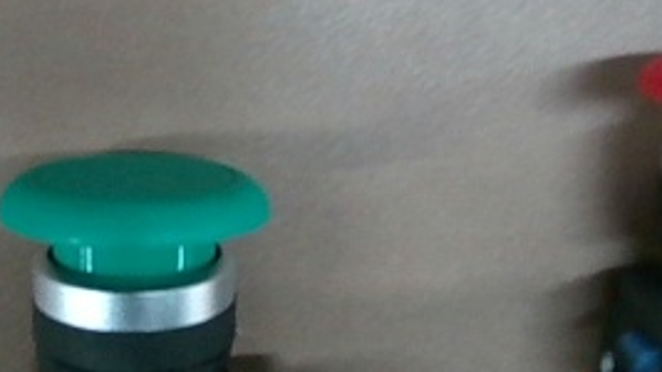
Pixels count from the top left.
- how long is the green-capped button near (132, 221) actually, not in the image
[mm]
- It's about 36 mm long.
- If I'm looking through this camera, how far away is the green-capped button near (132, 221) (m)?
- Estimated at 0.125 m.
